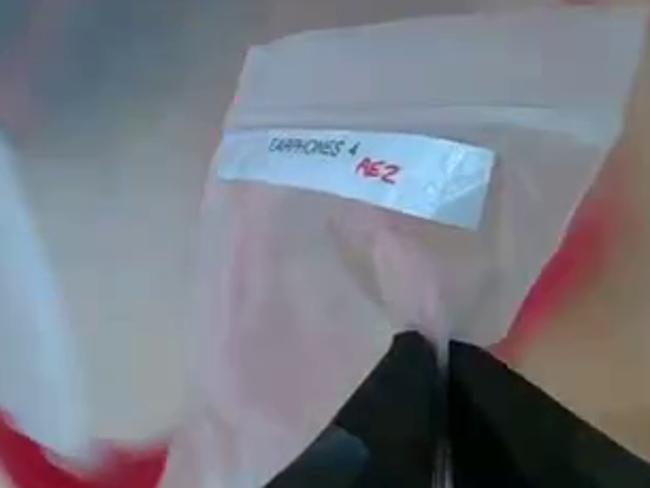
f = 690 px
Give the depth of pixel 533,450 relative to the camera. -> It's about 6.6 cm away.
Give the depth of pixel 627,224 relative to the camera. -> It's about 19.4 cm away.
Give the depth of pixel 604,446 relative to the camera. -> It's about 6.6 cm away.
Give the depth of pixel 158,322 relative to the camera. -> It's about 29.6 cm away.
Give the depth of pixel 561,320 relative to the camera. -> It's about 20.0 cm away.
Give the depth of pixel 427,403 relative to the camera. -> It's about 7.9 cm away.
